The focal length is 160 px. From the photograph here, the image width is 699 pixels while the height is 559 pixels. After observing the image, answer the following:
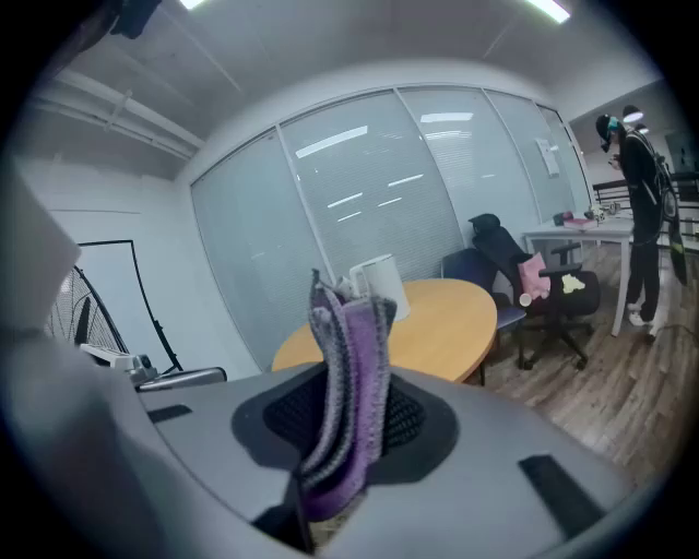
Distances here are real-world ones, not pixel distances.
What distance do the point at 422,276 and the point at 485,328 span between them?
34.42 inches

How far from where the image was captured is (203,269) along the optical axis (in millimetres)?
1218

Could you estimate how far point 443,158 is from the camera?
1064 mm

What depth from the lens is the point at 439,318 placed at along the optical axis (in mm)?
542

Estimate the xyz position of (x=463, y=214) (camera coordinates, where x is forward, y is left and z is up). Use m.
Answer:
(1.130, -0.906, 0.521)

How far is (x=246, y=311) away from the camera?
1.333 meters

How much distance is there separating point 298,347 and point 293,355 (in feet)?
0.172

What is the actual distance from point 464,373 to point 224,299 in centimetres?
177.5

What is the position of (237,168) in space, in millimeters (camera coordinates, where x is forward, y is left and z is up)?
(1131, 1010, 983)

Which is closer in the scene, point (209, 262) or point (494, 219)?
point (494, 219)

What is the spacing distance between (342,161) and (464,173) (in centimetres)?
101.4

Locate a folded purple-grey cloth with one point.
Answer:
[352,326]

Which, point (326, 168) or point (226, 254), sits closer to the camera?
point (326, 168)

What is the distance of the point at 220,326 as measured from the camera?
1231 millimetres

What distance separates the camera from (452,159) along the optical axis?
106.0 cm

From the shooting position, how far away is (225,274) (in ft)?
4.214

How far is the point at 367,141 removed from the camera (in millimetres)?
1077
